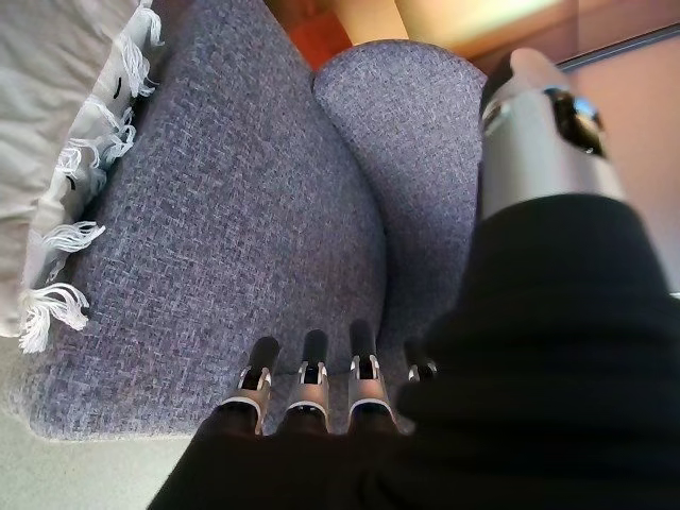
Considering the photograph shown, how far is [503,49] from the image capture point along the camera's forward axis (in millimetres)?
1010

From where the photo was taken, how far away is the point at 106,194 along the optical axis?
0.352 m

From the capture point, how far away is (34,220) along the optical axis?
0.958 ft

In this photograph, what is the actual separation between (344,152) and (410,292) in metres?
0.361

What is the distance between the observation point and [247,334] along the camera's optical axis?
42.9 centimetres

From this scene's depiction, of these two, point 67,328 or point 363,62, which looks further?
point 363,62

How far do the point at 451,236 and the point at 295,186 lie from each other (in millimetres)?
419

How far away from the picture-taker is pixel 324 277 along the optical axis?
0.574m

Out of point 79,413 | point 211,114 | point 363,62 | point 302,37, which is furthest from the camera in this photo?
point 302,37

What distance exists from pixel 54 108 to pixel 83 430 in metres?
0.304

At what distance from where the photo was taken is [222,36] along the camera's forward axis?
0.444m

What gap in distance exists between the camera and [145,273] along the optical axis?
0.336 meters

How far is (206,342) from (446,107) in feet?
1.912

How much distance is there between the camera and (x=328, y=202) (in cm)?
60.6

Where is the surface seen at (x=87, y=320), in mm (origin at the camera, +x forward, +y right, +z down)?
(297, -225, 54)

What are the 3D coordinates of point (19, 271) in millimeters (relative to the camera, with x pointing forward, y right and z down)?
(274, -266, 9)

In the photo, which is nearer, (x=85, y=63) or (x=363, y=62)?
(x=85, y=63)

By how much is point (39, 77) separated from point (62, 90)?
0.065 ft

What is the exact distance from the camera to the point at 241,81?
0.455 metres

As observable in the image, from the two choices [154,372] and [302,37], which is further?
[302,37]

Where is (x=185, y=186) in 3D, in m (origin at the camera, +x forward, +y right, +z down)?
(0.377, -0.174, -0.085)

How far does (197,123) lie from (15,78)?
163 millimetres

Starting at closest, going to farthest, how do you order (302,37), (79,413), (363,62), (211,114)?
(79,413) < (211,114) < (363,62) < (302,37)
